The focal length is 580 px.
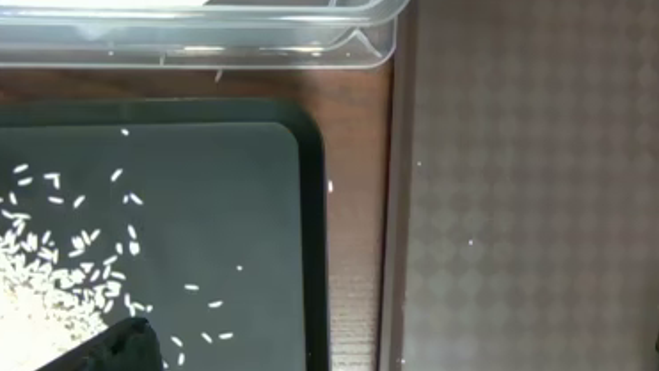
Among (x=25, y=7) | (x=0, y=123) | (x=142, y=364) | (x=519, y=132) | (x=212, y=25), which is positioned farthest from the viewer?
(x=519, y=132)

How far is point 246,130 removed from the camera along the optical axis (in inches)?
12.05

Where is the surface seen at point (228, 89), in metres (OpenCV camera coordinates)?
(-0.051, -0.050, 0.305)

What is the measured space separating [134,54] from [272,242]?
0.12 m

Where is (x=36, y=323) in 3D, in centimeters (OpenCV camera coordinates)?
(-13.9, 6.6, 30.2)

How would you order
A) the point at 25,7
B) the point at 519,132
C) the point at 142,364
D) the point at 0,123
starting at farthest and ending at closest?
the point at 519,132 → the point at 0,123 → the point at 25,7 → the point at 142,364

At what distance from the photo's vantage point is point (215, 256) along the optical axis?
0.31 meters

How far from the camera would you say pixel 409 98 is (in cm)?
31.2

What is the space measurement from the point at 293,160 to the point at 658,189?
219mm

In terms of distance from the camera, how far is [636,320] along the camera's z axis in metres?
0.33

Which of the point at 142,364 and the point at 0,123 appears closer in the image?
the point at 142,364

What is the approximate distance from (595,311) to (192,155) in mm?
244

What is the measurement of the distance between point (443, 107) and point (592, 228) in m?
0.12

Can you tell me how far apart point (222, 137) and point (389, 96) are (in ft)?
0.30

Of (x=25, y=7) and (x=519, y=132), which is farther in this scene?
(x=519, y=132)

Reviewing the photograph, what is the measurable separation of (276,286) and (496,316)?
4.88 inches

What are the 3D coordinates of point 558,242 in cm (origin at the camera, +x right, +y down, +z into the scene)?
(13.3, 3.3, 32.5)

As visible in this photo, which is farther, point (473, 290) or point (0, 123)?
point (473, 290)

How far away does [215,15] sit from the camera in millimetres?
236

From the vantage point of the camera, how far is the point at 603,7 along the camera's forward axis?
0.32m

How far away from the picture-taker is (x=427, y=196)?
316mm

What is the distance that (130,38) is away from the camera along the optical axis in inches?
11.09

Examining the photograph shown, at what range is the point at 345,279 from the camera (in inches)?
12.41
